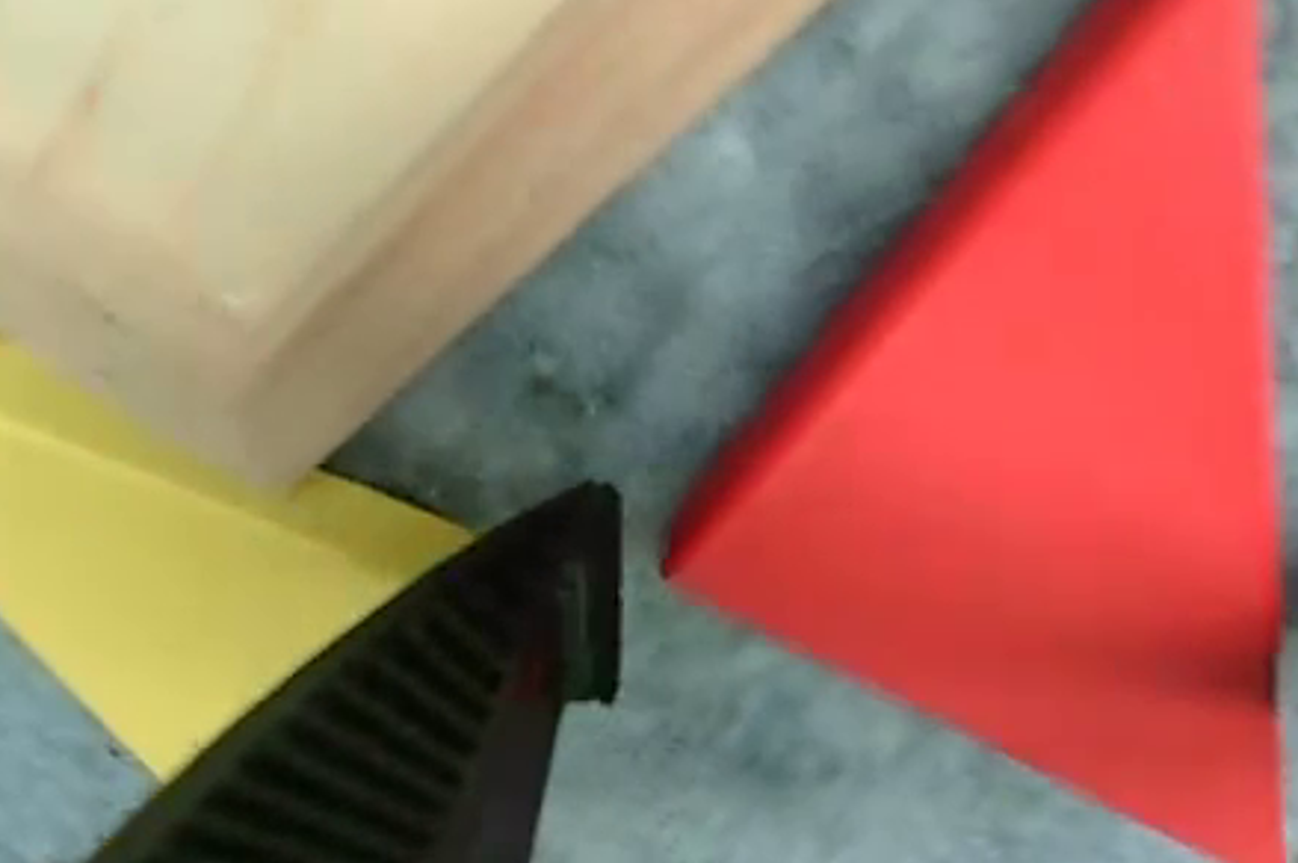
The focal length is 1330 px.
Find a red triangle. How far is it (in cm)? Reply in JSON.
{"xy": [997, 503], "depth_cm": 10.4}
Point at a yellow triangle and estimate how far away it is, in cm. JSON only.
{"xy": [170, 586], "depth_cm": 12.4}
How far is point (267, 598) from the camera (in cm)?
12.3
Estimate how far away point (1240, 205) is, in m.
0.087
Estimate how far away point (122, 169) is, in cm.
10.5
